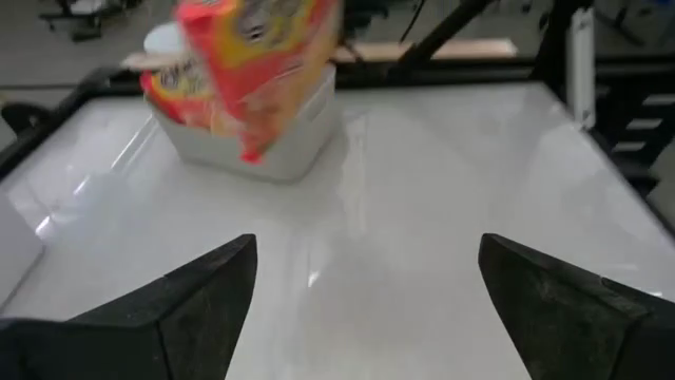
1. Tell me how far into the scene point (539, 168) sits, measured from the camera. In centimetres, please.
About 37.9 cm
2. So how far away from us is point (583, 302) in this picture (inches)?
About 2.6 in
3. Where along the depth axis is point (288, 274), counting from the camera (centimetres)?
About 30.2 cm
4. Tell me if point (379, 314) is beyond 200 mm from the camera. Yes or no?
Yes
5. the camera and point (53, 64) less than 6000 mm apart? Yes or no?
Yes
